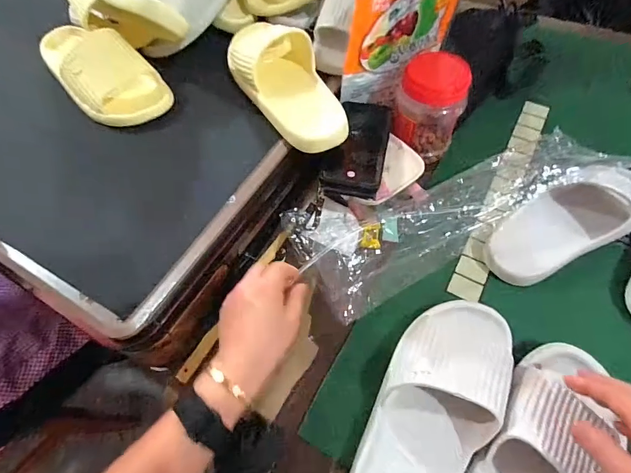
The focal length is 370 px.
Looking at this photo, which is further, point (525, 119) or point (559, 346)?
point (525, 119)

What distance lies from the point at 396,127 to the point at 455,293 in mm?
249

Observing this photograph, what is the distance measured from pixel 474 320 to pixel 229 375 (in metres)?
0.279

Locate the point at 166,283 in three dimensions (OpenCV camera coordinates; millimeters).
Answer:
(-155, 49, 380)

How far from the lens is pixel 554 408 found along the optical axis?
353mm

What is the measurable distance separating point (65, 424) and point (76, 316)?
0.685 m

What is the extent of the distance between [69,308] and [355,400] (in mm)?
320

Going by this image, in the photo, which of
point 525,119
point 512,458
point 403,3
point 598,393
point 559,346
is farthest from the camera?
point 525,119

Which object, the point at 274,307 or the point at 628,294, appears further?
the point at 628,294

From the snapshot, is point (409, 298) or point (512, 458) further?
point (409, 298)

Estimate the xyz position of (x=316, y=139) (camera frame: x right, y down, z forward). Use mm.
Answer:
(1, -120, 463)

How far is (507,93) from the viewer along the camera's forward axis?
66.6 centimetres

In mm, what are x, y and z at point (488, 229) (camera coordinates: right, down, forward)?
(230, -9, 499)

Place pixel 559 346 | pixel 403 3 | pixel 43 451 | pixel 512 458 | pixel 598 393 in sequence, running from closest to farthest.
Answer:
pixel 598 393 → pixel 512 458 → pixel 559 346 → pixel 403 3 → pixel 43 451

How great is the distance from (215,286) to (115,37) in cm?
34.8

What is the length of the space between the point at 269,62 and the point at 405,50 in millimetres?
186

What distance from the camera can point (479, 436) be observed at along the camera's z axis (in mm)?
362

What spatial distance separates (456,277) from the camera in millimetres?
489

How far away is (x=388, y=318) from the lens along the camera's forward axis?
44.3 centimetres

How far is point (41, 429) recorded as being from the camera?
80.1 centimetres

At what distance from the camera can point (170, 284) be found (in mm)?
383

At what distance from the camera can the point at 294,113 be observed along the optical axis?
1.541 feet

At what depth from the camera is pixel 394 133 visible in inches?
21.48
